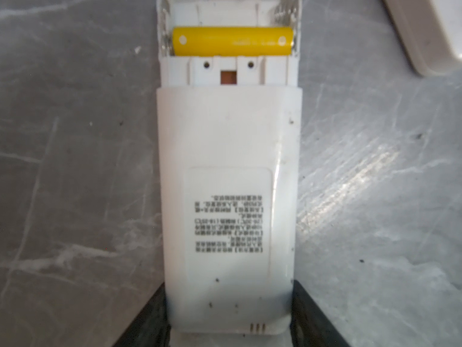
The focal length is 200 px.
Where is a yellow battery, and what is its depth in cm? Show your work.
Position in the image: (196, 40)
Edges: (172, 41), (292, 41)
Span in the image = 292 - 172 = 120 px
Real span ≈ 4.2 cm
Depth = focal length * real span / span in the image = 200 * 4.2 / 120 = 7.0 cm
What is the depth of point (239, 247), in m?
0.076
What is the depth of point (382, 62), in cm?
8.3
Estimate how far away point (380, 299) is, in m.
0.097
